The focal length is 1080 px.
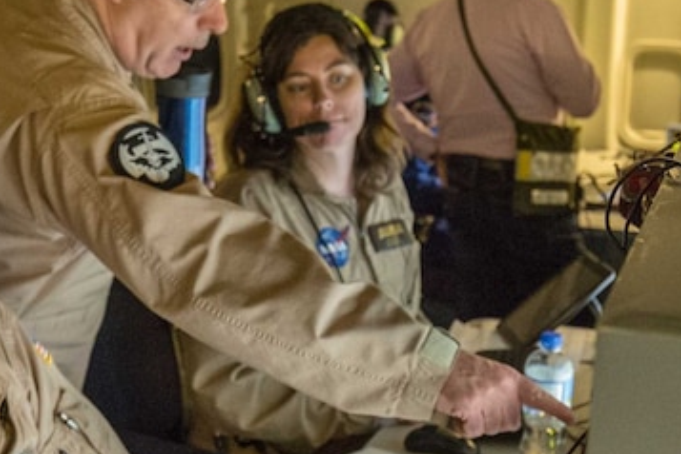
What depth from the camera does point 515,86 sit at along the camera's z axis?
3.65 m

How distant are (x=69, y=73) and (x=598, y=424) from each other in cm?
119

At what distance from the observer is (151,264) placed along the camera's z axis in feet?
4.86

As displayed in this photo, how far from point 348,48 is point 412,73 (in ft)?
5.33

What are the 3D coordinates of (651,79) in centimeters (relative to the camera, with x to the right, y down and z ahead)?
(129, -61, 450)

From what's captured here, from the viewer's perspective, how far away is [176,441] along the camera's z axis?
2.13 m

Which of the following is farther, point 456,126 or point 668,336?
point 456,126

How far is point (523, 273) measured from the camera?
3.54 metres

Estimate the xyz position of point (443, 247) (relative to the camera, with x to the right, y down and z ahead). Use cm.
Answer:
(40, 8, 417)

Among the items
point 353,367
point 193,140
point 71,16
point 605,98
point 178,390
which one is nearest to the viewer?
point 353,367

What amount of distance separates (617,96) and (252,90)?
268 centimetres

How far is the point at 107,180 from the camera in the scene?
1488 mm

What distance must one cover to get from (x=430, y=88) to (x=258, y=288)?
2459mm

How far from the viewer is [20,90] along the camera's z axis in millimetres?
1601

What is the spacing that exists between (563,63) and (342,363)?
2.39 meters

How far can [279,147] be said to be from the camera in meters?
2.25

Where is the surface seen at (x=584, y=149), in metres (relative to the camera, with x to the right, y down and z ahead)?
(1.05, -0.33, 4.65)

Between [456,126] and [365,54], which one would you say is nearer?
[365,54]

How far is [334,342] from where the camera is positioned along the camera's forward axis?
1.42 m

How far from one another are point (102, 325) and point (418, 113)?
7.97 feet

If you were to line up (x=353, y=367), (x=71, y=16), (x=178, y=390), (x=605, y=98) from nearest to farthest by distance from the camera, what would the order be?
(x=353, y=367) < (x=71, y=16) < (x=178, y=390) < (x=605, y=98)

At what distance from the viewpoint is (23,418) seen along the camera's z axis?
4.77 feet

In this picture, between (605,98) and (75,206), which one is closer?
(75,206)
